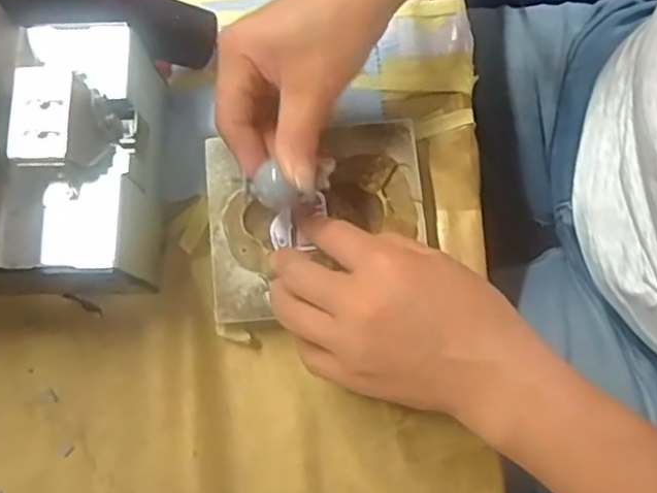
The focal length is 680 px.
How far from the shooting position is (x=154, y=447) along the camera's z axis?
36.8 cm

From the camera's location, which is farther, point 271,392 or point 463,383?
point 271,392

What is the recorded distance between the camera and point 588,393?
278mm

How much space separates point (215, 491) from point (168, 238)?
0.142m

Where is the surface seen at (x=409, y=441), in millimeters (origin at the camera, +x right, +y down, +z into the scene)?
(43, 104, 364)

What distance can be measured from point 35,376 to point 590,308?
35.3 centimetres

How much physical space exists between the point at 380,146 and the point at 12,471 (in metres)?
0.271

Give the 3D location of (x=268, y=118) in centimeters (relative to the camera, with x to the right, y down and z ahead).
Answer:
(-3.0, -6.4, 33.9)

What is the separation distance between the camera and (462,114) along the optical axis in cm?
39.9

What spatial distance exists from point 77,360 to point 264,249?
128mm

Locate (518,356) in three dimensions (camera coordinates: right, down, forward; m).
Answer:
(0.078, 0.046, 0.284)

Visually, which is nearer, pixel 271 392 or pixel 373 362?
pixel 373 362

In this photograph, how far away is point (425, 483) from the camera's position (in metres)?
0.360

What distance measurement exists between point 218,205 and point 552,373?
0.191 metres

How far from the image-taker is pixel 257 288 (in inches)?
14.19

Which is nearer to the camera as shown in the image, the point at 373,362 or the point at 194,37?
the point at 373,362

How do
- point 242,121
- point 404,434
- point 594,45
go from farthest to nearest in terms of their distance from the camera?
point 594,45
point 404,434
point 242,121

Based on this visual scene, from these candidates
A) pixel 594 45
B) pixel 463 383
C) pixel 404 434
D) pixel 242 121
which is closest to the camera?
pixel 463 383

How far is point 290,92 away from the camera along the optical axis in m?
0.308

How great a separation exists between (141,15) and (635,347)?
356 millimetres

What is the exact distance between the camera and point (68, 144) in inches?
11.83

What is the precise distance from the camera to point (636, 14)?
0.524 m

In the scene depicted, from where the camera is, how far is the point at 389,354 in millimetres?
291
